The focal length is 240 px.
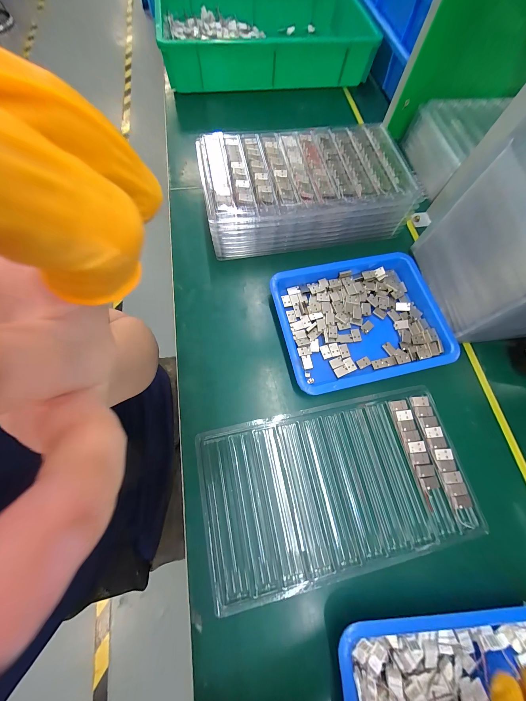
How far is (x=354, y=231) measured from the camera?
0.36 m

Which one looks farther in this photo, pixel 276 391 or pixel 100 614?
pixel 100 614

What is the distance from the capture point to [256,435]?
0.928 ft

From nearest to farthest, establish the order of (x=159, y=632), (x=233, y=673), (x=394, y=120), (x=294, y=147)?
(x=233, y=673), (x=294, y=147), (x=394, y=120), (x=159, y=632)

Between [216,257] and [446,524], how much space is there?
432 mm

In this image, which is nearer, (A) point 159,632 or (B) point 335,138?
(B) point 335,138

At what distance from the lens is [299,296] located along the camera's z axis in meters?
0.34

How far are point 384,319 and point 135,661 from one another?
3.960ft

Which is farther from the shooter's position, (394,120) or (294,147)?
(394,120)

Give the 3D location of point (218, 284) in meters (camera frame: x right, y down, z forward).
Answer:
(-0.066, -0.096, 0.355)

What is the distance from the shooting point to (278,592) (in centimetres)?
23.4

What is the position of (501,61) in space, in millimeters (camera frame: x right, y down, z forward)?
(378, -457, 383)

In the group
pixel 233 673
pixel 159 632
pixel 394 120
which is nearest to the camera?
pixel 233 673

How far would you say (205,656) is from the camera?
0.22 meters

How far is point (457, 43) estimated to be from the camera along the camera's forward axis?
0.37 meters

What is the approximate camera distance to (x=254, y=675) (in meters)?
0.23

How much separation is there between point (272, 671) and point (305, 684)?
37 millimetres

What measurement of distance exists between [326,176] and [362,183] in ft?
0.16

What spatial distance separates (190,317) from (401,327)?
0.29 m

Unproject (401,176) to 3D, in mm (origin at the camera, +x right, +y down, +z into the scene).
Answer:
(194, -243, 337)

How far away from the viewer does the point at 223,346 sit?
33.0 cm

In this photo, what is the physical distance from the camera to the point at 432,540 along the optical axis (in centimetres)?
25.0

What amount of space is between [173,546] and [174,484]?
0.320 feet
